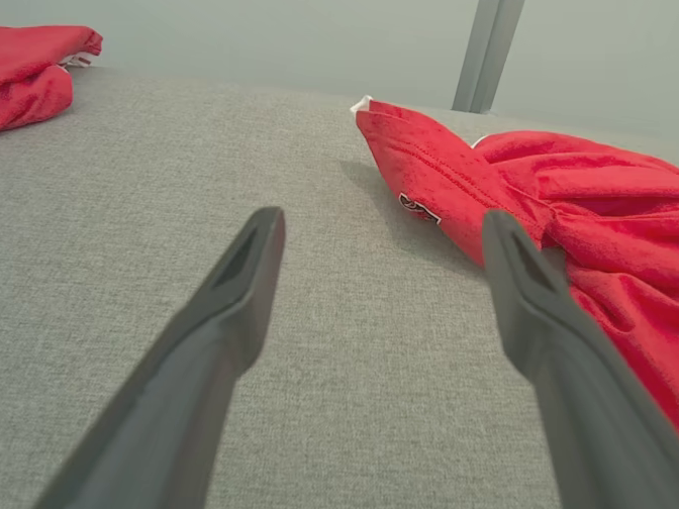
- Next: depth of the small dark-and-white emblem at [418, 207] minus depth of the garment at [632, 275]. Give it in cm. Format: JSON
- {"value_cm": 3.9}
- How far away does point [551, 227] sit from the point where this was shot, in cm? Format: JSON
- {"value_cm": 26.3}
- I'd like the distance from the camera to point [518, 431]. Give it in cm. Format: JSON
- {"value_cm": 20.9}
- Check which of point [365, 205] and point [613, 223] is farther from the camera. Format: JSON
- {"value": "point [365, 205]"}
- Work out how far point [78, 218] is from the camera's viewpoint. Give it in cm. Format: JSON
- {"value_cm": 27.1}
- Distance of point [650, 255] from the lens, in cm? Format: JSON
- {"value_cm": 23.6}
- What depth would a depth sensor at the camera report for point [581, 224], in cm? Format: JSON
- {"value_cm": 25.7}
